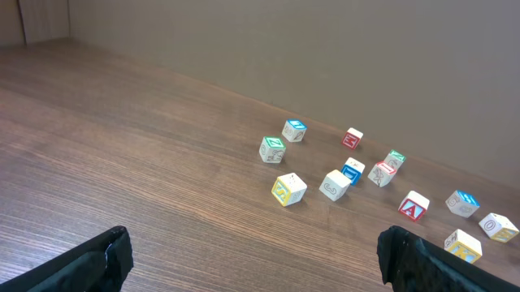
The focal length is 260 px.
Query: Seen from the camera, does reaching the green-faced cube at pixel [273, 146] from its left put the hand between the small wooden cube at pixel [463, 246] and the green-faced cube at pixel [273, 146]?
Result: no
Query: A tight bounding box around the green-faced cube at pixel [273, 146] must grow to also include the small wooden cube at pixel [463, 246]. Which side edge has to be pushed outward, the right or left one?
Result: right
